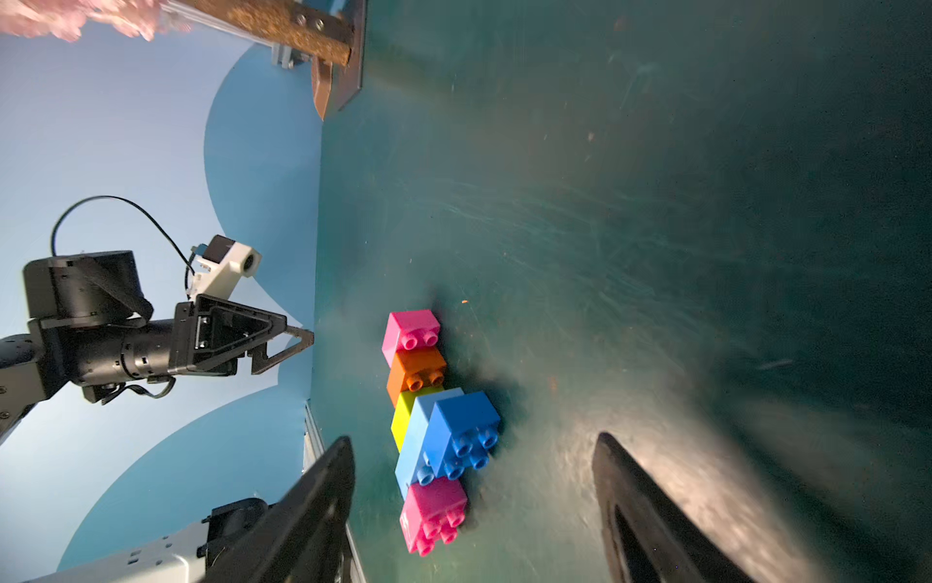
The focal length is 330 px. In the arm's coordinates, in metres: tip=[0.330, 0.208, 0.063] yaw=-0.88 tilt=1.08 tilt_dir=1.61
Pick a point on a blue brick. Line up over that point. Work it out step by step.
Blue brick: at (464, 422)
Where the gripper would land: (597, 435)
Gap right in the image ≈ -0.058 m
Gap up in the image ≈ -0.007 m (measured in the arm's xy plane; from this camera angle, the point appears above the landing spot)
Image right, in the arm's axes = (cos(yaw), sin(yaw)) = (cos(-0.88), sin(-0.88)) = (0.637, -0.771)
Image up, in the arm's axes = (-sin(yaw), cos(yaw)) = (0.771, 0.637)
Move = gap right × image right + gap up × image up = -0.058 × (0.637, -0.771) + (-0.007) × (0.771, 0.637) = (-0.042, 0.040) m
New position = tip + move = (0.330, 0.208) + (-0.042, 0.040) = (0.288, 0.248) m
Length of the move = √((-0.042)² + 0.040²) = 0.058 m
Lined up to begin with (within 0.02 m)? 0.058 ≥ 0.02, so no
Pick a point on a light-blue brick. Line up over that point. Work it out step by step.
Light-blue brick: at (415, 444)
Where the gripper would land: (597, 435)
Gap right in the image ≈ -0.091 m
Gap up in the image ≈ -0.024 m
Image right, in the arm's axes = (cos(yaw), sin(yaw)) = (cos(-0.88), sin(-0.88)) = (0.637, -0.771)
Image up, in the arm's axes = (-sin(yaw), cos(yaw)) = (0.771, 0.637)
Move = gap right × image right + gap up × image up = -0.091 × (0.637, -0.771) + (-0.024) × (0.771, 0.637) = (-0.076, 0.055) m
New position = tip + move = (0.330, 0.208) + (-0.076, 0.055) = (0.254, 0.263) m
Length of the move = √((-0.076)² + 0.055²) = 0.094 m
Lined up to begin with (within 0.02 m)? 0.094 ≥ 0.02, so no
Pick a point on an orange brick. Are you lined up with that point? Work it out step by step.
Orange brick: at (415, 370)
Where the gripper would land: (597, 435)
Gap right in the image ≈ -0.110 m
Gap up in the image ≈ 0.010 m
Image right, in the arm's axes = (cos(yaw), sin(yaw)) = (cos(-0.88), sin(-0.88)) = (0.637, -0.771)
Image up, in the arm's axes = (-sin(yaw), cos(yaw)) = (0.771, 0.637)
Move = gap right × image right + gap up × image up = -0.110 × (0.637, -0.771) + 0.010 × (0.771, 0.637) = (-0.062, 0.091) m
New position = tip + move = (0.330, 0.208) + (-0.062, 0.091) = (0.268, 0.299) m
Length of the move = √((-0.062)² + 0.091²) = 0.110 m
Lined up (within 0.02 m)? 0.110 ≥ 0.02, so no
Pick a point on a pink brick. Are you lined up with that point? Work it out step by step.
Pink brick: at (410, 330)
Where the gripper would land: (597, 435)
Gap right in the image ≈ -0.117 m
Gap up in the image ≈ 0.033 m
Image right, in the arm's axes = (cos(yaw), sin(yaw)) = (cos(-0.88), sin(-0.88)) = (0.637, -0.771)
Image up, in the arm's axes = (-sin(yaw), cos(yaw)) = (0.771, 0.637)
Move = gap right × image right + gap up × image up = -0.117 × (0.637, -0.771) + 0.033 × (0.771, 0.637) = (-0.049, 0.111) m
New position = tip + move = (0.330, 0.208) + (-0.049, 0.111) = (0.281, 0.319) m
Length of the move = √((-0.049)² + 0.111²) = 0.121 m
Lined up (within 0.02 m)? 0.121 ≥ 0.02, so no
